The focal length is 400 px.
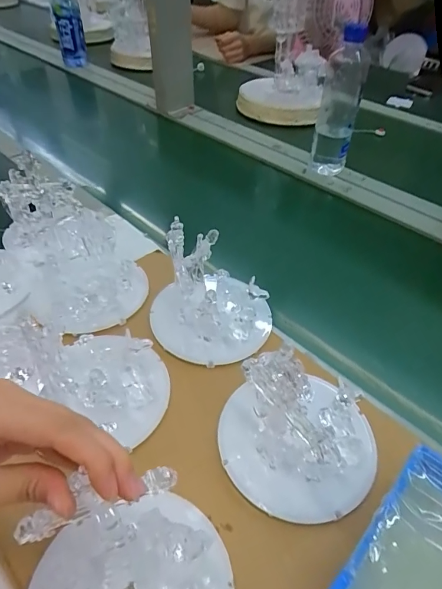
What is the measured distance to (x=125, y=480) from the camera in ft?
0.647

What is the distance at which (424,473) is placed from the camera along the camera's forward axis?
276 mm

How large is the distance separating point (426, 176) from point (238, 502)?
0.823 m

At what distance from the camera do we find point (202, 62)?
1.104 meters

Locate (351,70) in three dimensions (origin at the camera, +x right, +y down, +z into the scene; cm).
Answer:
(20.5, -35.1, 62.4)

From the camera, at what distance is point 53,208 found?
0.433 metres

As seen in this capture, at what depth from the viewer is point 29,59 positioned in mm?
1443

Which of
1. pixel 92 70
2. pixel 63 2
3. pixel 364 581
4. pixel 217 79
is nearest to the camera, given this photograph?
pixel 364 581

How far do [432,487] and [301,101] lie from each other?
80.7cm

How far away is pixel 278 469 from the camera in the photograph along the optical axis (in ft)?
1.052

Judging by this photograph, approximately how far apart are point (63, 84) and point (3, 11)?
129.4 centimetres

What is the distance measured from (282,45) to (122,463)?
0.932 meters

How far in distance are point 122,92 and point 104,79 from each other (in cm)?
14.2

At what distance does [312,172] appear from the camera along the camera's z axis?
72.2 cm

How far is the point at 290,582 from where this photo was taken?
27.5 cm

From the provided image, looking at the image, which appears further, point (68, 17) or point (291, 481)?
point (68, 17)

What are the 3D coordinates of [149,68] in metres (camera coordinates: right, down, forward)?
(-0.196, -0.617, 1.087)

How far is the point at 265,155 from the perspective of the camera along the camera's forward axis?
0.757m

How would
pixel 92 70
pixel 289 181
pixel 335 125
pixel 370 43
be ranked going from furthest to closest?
pixel 370 43 → pixel 92 70 → pixel 289 181 → pixel 335 125

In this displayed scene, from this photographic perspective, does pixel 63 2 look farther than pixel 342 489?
Yes

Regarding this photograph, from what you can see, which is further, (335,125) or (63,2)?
(63,2)

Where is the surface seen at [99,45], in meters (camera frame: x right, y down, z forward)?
(-0.389, -0.796, 1.273)

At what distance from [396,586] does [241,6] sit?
169.5cm
